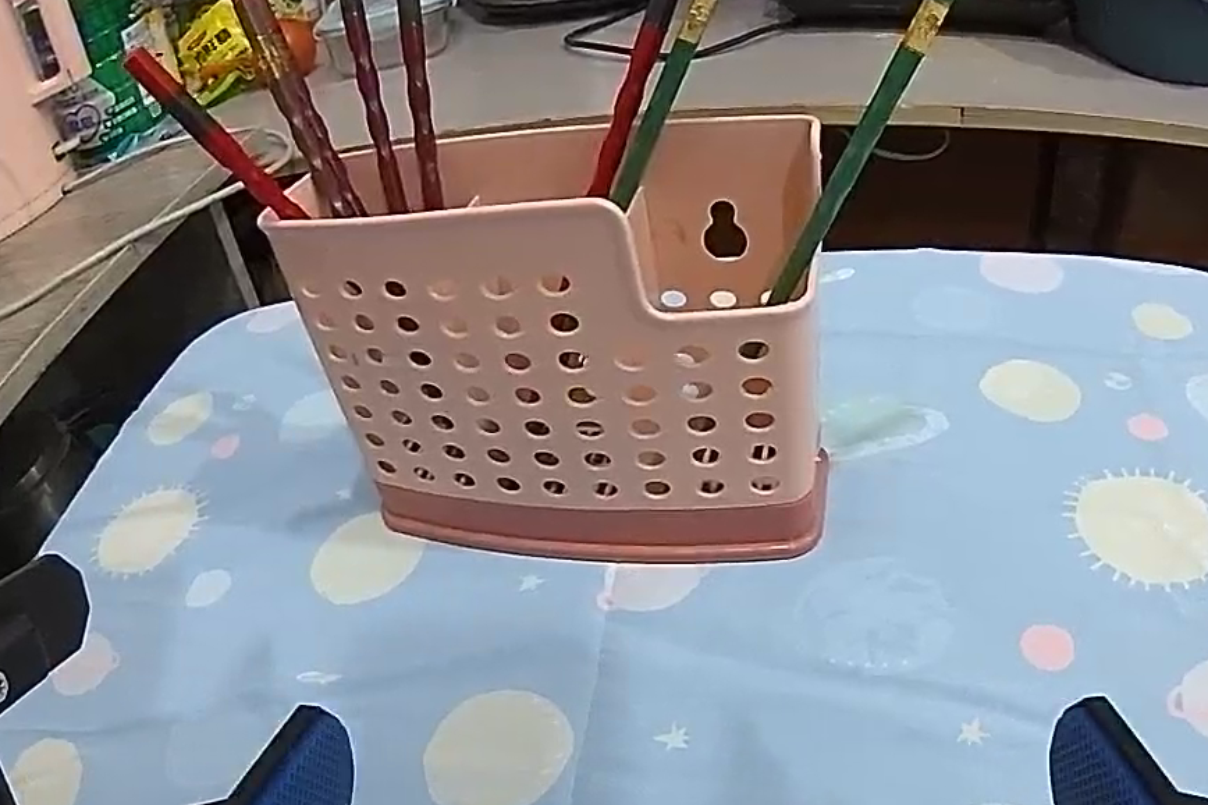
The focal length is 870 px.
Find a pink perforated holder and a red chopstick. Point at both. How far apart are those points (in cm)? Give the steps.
Pink perforated holder: at (553, 372), depth ~ 27.3 cm
Red chopstick: at (166, 88), depth ~ 20.5 cm
Gap in the image plane ~ 14.2 cm
Depth gap = 27.3 - 20.5 = 6.8 cm
Straight-line distance = sqrt(gap in the image plane**2 + depth gap**2) = sqrt(14.2**2 + 6.8**2) = 15.7 cm
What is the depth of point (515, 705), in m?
0.283
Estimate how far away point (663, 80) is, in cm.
25.3
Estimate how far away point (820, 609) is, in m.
0.301
